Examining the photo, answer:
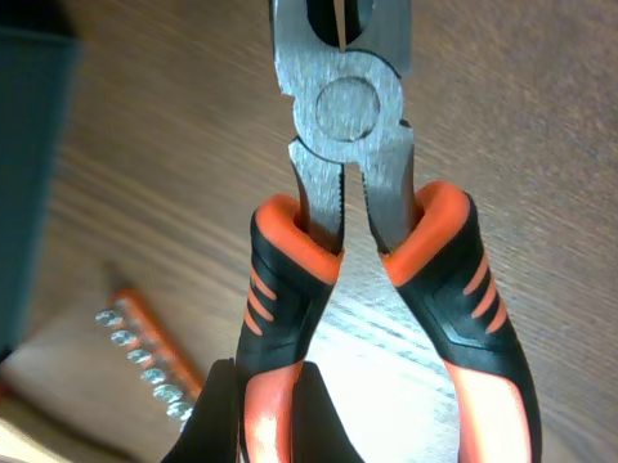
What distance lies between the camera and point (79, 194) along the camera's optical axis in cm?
19.1

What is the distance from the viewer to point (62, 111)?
17.5 cm

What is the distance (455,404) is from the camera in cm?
22.6

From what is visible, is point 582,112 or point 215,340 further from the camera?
point 215,340

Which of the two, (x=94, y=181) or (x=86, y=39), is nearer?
(x=86, y=39)

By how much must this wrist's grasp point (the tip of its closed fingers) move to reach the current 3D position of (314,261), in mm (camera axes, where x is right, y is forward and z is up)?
(11, -21, 29)

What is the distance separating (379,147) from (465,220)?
0.019m

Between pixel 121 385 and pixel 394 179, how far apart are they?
8.96 inches

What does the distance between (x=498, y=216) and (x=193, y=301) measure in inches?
5.83

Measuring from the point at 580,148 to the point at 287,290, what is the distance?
6.15 inches

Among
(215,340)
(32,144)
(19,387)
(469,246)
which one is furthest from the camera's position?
(19,387)

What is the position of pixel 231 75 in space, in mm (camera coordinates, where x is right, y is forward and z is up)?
(-32, 169, 64)

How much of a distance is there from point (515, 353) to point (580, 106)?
136 millimetres

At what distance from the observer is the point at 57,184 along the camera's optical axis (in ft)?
0.620

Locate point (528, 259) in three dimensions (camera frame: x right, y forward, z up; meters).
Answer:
(0.096, 0.194, -0.012)

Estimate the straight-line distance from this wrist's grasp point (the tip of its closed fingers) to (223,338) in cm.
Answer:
13.1

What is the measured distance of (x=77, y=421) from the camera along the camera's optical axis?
0.814 feet

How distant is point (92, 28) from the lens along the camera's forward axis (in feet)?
0.535

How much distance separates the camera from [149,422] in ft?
0.802

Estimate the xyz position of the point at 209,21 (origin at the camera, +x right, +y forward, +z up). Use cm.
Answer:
(-4.0, 16.1, 8.3)

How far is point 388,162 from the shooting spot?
0.071 m

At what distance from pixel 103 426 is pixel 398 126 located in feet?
0.877

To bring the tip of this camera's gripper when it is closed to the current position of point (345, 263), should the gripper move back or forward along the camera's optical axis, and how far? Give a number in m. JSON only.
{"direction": "forward", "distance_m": 0.104}

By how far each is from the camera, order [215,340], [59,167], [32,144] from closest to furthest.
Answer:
1. [32,144]
2. [59,167]
3. [215,340]

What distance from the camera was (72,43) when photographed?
16.5 cm

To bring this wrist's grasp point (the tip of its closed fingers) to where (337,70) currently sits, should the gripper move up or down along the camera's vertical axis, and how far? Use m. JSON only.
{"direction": "up", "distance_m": 0.060}

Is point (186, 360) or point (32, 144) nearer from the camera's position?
point (32, 144)
